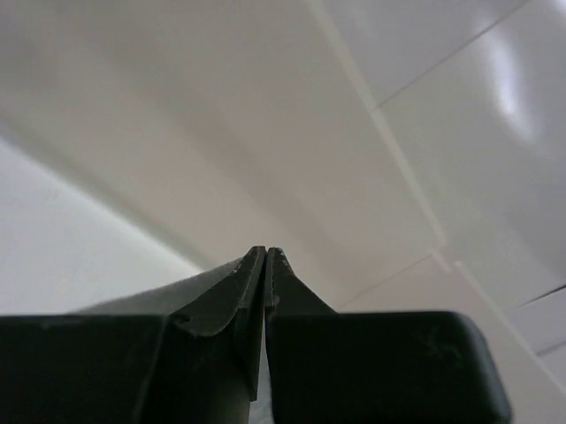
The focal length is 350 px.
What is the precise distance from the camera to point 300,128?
697 mm

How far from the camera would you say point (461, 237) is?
1021mm

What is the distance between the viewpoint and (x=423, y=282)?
1.02m

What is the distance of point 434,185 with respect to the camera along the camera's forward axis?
87.0cm

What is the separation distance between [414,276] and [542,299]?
0.74m

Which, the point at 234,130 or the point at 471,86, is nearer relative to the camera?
the point at 234,130

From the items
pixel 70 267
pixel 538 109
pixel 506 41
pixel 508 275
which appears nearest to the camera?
pixel 70 267

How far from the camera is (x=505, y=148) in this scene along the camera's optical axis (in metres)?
0.84

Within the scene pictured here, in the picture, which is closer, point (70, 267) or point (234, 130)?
point (70, 267)

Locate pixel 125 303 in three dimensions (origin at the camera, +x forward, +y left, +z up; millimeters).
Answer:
(585, 258, -148)

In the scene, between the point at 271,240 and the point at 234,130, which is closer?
the point at 234,130

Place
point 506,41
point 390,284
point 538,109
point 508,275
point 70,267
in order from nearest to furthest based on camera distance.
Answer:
1. point 70,267
2. point 506,41
3. point 538,109
4. point 390,284
5. point 508,275

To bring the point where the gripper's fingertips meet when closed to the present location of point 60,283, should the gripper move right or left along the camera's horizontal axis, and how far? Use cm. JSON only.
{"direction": "left", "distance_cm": 31.5}

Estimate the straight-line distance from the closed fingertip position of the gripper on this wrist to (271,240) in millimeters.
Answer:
729

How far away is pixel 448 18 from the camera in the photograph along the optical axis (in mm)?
623

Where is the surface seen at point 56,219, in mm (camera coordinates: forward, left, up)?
(566, 365, -4)

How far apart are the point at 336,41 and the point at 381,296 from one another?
2.481 ft

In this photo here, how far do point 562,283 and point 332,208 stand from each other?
1.11 meters

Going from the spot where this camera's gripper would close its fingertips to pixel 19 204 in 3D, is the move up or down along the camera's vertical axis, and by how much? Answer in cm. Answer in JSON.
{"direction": "up", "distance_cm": 3.6}

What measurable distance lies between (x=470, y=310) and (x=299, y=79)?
739 millimetres

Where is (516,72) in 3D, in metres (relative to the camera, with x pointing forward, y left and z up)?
(0.718, -0.506, 0.304)

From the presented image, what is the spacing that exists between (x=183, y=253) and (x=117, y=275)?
227 millimetres

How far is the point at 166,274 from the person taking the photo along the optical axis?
28.74 inches

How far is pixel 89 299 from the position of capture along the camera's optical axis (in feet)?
1.74

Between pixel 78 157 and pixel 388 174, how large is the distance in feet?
2.18

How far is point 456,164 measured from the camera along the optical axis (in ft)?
2.75

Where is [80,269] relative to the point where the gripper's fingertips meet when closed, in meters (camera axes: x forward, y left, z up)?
(0.401, 0.310, -0.069)
